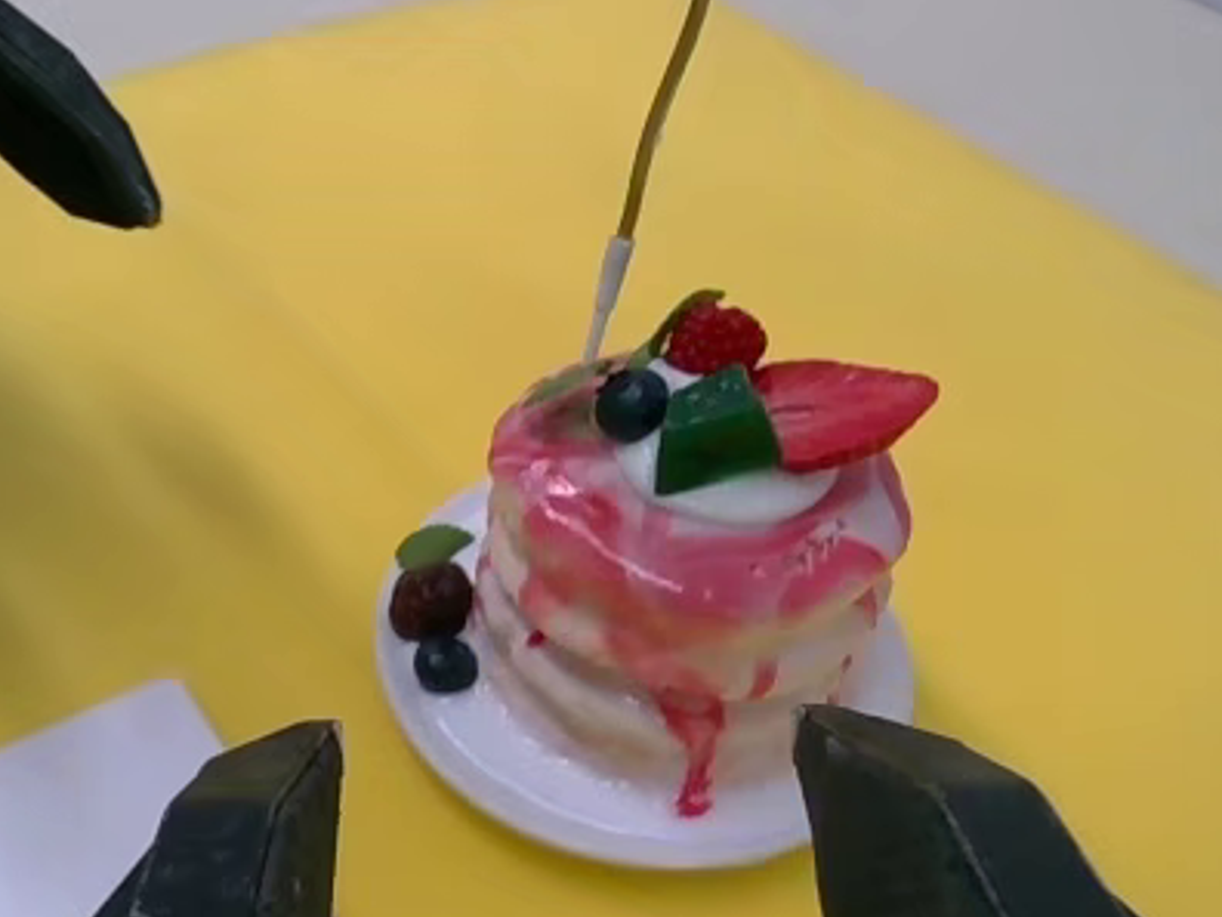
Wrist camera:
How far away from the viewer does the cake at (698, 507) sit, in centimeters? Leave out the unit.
21.9

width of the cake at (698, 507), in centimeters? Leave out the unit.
8.2

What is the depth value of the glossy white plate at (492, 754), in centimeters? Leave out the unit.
25.6

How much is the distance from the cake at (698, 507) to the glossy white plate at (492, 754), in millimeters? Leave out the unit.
72

